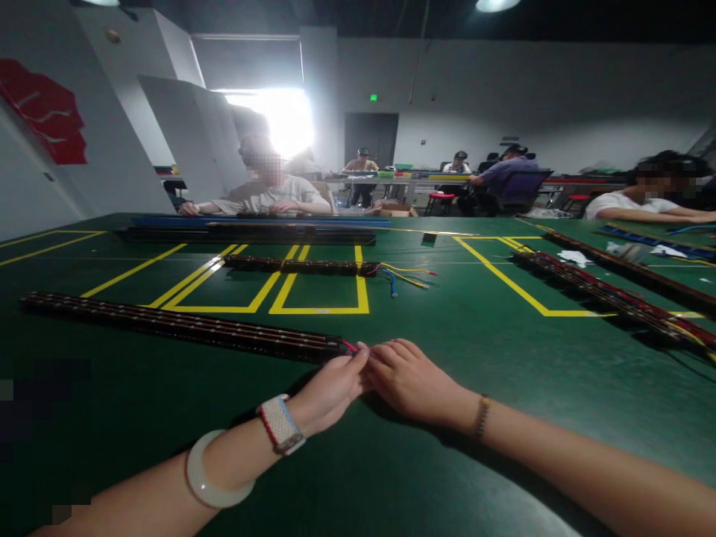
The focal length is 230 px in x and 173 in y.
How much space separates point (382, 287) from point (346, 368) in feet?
0.97

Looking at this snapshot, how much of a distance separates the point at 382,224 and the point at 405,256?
0.950 feet

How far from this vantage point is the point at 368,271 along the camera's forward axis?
60.5 centimetres

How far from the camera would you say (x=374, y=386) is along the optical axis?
0.30 metres

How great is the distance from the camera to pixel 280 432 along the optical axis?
0.722 ft

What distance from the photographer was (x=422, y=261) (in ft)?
2.33

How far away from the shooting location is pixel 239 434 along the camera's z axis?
0.744 ft

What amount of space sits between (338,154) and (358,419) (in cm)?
582.7

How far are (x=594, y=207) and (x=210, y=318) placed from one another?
2.12 metres

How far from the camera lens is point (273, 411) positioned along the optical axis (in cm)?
23.5

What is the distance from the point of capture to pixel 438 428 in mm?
262

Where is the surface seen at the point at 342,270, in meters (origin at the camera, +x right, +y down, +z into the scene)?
(-0.041, 0.006, 0.619)

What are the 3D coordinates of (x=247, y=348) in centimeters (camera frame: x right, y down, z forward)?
(-17.8, 17.0, 37.3)

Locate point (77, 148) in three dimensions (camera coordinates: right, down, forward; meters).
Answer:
(-1.416, -0.804, 1.132)

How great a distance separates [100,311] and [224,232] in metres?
0.45

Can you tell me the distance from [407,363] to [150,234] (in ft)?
2.94

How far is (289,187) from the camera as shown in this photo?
119.7cm

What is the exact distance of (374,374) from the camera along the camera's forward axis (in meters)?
0.30

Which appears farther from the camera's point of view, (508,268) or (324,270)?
(508,268)
